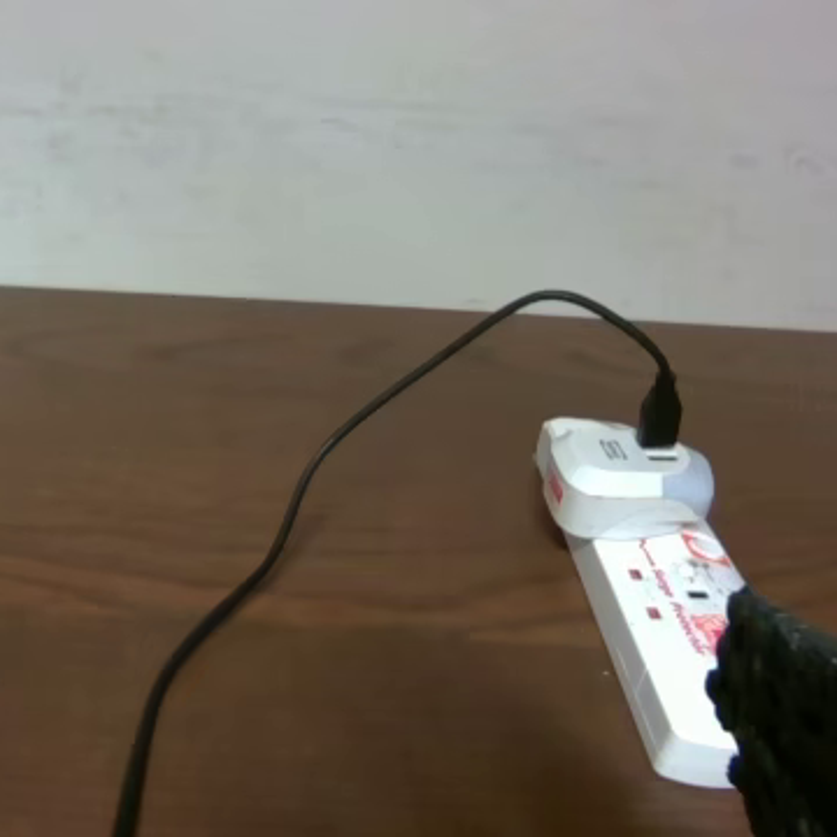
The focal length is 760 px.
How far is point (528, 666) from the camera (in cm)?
30.2
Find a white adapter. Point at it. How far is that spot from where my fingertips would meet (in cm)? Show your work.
Where the fingertips would meet: pixel (312, 692), depth ≈ 9.5 cm
White adapter: pixel (628, 496), depth ≈ 32.0 cm
Forward = object depth - fingertip depth = 32.0 - 9.5 = 22.5 cm
Right of the fingertips ≈ 13.4 cm
Down from the fingertips ≈ 0.0 cm
Straight-line distance = sqrt(forward^2 + right^2 + down^2) = sqrt(22.5^2 + 13.4^2 + 0.0^2) = 26.2 cm
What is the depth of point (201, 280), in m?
0.612
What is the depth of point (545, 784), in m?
0.259
